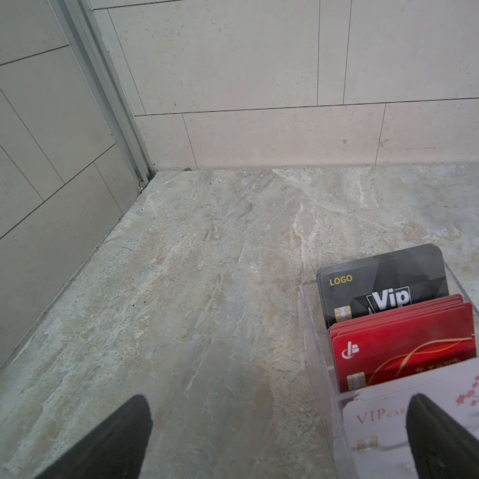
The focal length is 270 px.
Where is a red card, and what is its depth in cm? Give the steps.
Location: (408, 343)
Endpoints: (334, 359), (473, 323)
Apparent size = √((473 - 334)² + (359 - 323)²) = 144 px
Actual size ≈ 8.7 cm
Depth = focal length · actual size / apparent size = 270 · 8.7 / 144 = 16.3 cm
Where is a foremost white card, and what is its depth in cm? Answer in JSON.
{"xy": [464, 386], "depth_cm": 14.0}
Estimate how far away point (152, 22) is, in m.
0.353
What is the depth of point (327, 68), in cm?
36.6
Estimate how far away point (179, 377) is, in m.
0.211
